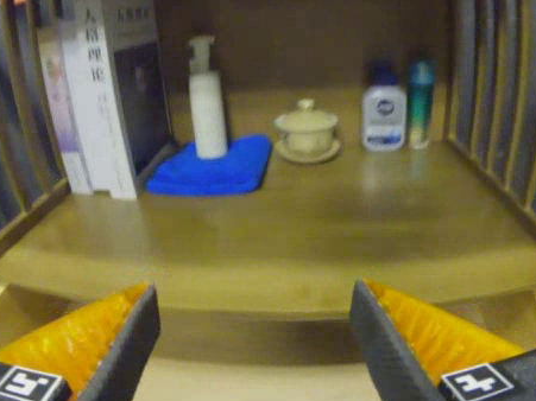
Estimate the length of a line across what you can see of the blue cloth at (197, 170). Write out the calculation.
True span ~ 14.5 cm
Edge pixels: (152, 176), (268, 162)
Span in the image = sqrt((268 - 152)**2 + (176 - 162)**2) = 117 px
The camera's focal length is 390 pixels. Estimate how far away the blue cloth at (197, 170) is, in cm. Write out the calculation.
Distance = focal length * true span / span in the image = 390 * 14.5 / 117 = 48.3 cm
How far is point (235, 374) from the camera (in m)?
0.31
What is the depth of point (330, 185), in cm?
44.7
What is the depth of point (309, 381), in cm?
29.5
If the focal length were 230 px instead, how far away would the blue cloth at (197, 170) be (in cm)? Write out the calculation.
Distance = focal length * true span / span in the image = 230 * 14.5 / 117 = 28.5 cm
